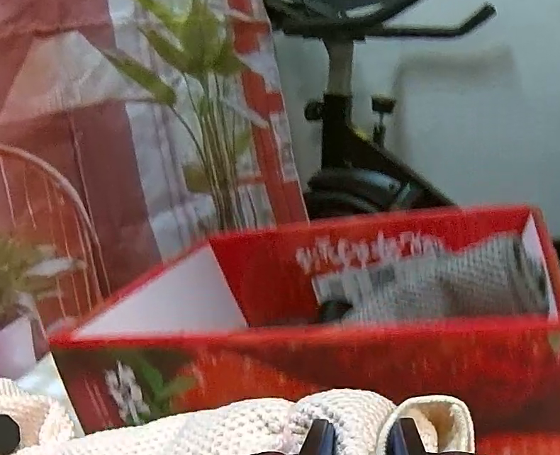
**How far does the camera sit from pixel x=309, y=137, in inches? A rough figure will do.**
50 inches.

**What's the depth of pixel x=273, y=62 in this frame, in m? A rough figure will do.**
1.09 meters.

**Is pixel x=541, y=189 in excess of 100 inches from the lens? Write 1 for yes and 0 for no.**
0

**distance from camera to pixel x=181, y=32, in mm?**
904 millimeters.

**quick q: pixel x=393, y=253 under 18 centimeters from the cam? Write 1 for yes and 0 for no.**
0

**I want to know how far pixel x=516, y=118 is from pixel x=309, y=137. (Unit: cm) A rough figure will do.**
51 centimeters.

